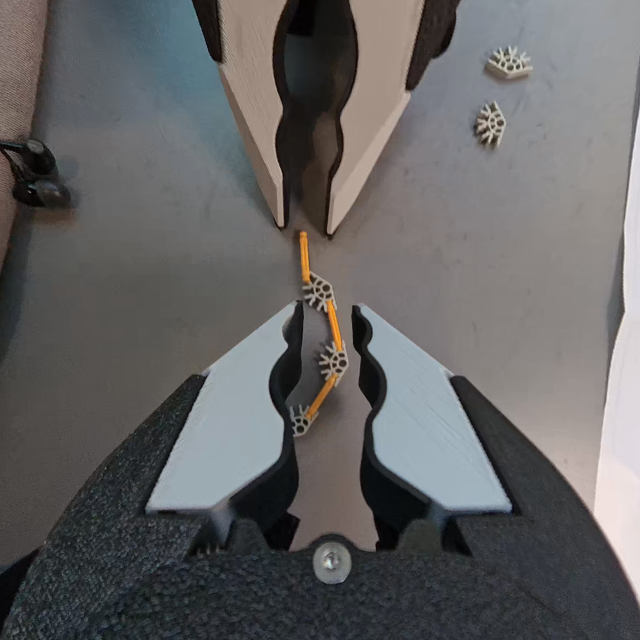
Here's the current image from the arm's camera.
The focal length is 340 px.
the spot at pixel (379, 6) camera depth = 116 millimeters
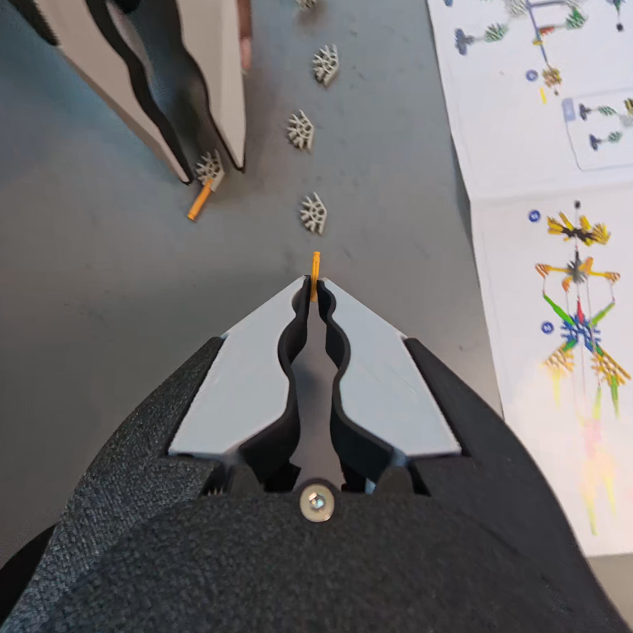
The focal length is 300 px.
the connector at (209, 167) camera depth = 170 millimeters
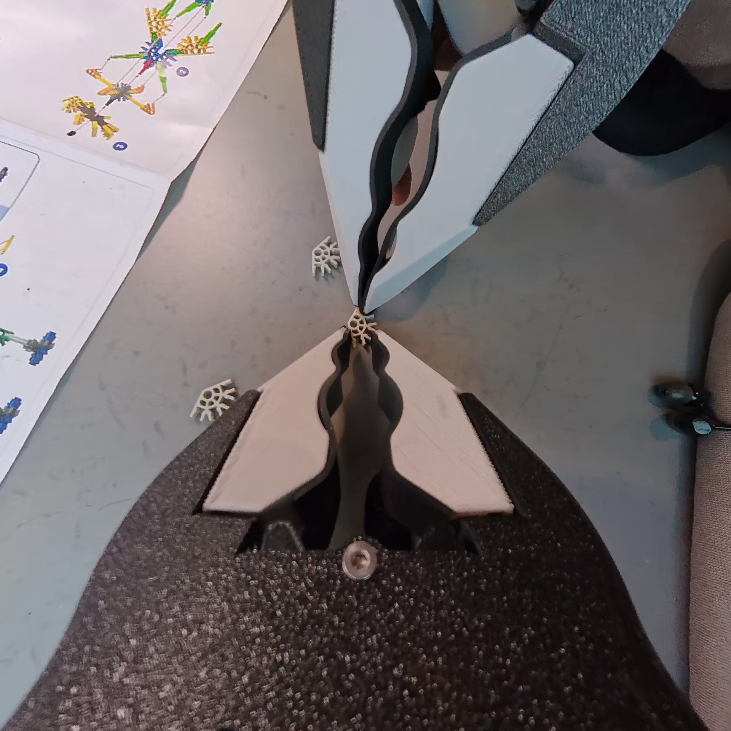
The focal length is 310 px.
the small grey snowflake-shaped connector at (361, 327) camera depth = 154 millimeters
